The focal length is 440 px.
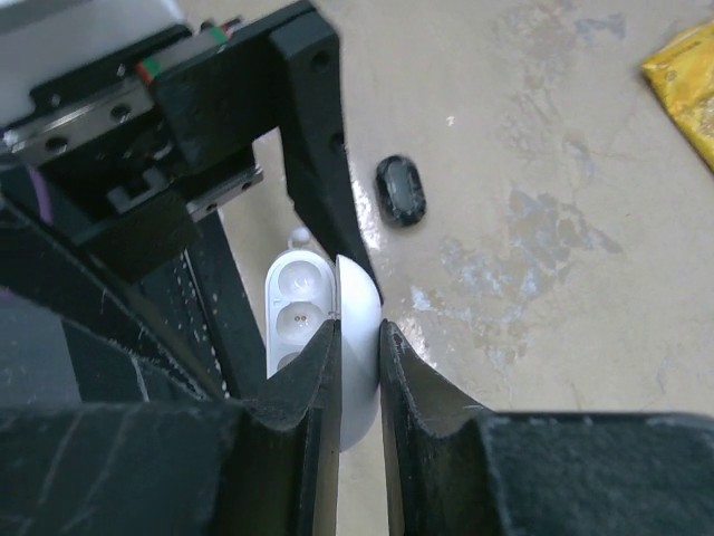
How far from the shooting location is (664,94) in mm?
433

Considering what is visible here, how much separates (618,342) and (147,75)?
1.347ft

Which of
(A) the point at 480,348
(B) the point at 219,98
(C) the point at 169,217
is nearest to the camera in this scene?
(B) the point at 219,98

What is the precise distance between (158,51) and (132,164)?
4.6 cm

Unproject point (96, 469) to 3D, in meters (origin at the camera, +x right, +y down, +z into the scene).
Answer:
(-0.019, 0.014, 0.031)

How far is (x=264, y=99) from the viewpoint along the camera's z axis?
0.16 metres

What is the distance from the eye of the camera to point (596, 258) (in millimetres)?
406

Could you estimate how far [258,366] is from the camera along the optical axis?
14.63 inches

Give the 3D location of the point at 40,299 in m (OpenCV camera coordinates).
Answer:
(-0.098, 0.007, 0.130)

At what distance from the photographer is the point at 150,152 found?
15.9 cm

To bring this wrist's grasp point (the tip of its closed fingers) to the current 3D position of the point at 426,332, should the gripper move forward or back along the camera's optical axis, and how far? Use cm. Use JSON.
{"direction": "forward", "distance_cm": 23.4}

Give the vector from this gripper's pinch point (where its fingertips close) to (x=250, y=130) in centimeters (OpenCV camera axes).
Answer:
(-4.3, -7.3, 1.8)

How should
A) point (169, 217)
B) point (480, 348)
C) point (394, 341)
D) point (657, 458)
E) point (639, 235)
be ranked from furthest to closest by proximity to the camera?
point (639, 235)
point (480, 348)
point (169, 217)
point (394, 341)
point (657, 458)

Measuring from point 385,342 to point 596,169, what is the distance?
39.7cm

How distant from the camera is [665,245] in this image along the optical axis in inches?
16.22

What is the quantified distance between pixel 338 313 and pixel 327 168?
0.06 meters

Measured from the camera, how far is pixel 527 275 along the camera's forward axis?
1.308 feet

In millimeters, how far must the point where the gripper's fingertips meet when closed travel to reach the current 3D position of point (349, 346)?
16

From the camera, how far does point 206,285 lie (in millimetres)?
384

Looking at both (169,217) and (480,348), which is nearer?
(169,217)

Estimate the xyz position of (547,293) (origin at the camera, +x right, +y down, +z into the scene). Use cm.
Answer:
(16.4, 1.6, 39.6)

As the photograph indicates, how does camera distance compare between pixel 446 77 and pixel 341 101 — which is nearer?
pixel 341 101

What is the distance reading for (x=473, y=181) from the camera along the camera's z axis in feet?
1.36

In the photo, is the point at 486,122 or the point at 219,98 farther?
the point at 486,122

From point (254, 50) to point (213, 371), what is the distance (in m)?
0.29

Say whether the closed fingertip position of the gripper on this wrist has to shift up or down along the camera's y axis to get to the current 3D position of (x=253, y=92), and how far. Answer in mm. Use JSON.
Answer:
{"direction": "up", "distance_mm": 82}

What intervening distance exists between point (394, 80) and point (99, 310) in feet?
1.22
